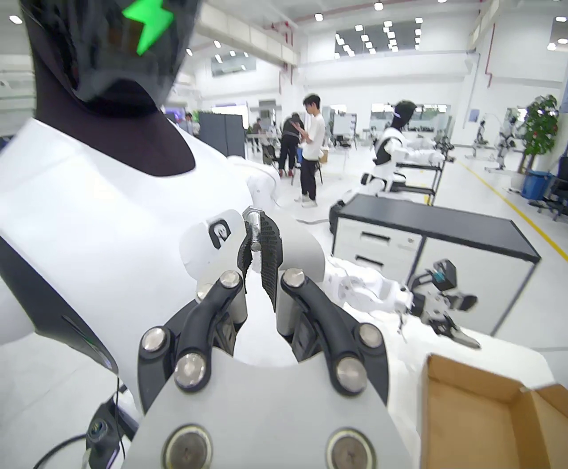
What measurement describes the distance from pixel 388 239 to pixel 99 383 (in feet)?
5.712

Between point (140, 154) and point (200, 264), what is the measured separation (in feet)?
0.440

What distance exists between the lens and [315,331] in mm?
73

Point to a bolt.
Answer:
(253,233)

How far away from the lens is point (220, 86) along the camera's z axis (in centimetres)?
604.6

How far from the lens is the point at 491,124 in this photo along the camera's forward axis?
13.246 ft

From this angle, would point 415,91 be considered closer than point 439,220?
No

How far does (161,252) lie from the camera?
20.2cm

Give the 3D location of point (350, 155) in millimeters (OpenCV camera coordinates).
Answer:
(1850, -1712, 4883)

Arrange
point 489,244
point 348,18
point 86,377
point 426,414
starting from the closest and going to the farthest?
point 426,414, point 489,244, point 86,377, point 348,18

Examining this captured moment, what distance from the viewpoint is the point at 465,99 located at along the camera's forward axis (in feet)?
14.760

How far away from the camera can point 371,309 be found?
1.631ft

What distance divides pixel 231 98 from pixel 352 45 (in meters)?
3.619

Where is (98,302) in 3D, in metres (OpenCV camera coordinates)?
(-0.147, 0.063, 0.180)

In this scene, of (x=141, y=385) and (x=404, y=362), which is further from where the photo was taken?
(x=404, y=362)

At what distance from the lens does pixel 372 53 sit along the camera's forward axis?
5183 mm

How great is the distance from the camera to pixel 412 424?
42.0cm

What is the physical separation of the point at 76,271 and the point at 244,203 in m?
0.193
